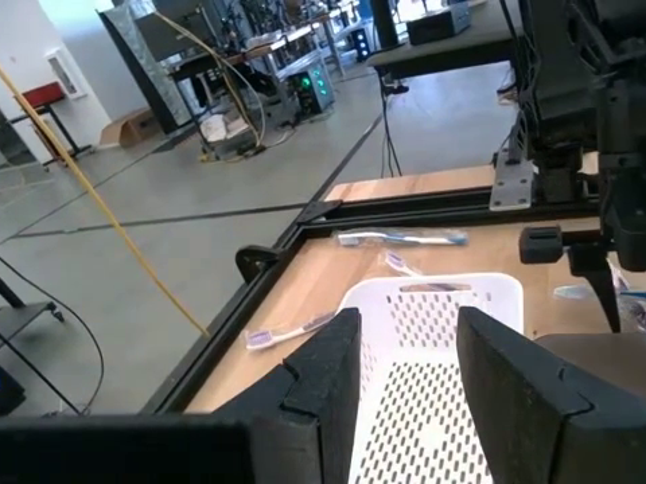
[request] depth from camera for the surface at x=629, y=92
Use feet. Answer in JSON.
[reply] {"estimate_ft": 0.8}
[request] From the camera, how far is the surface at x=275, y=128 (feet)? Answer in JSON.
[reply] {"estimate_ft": 15.1}
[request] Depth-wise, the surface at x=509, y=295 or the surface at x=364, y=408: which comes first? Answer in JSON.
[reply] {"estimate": "surface at x=509, y=295"}
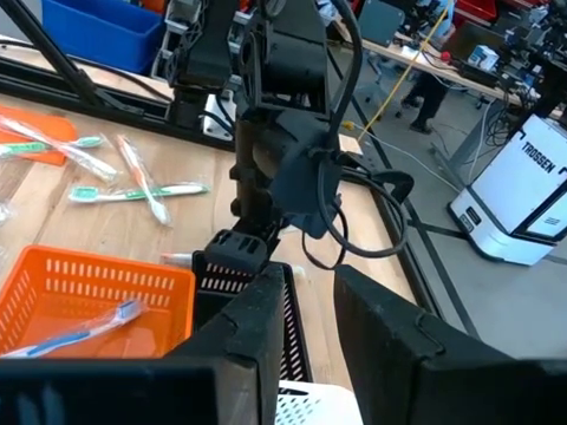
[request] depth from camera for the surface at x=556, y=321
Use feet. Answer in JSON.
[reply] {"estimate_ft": 7.1}
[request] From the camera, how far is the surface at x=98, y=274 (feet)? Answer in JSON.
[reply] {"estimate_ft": 1.2}
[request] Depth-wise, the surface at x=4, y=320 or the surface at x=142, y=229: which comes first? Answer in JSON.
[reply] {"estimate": "surface at x=4, y=320"}
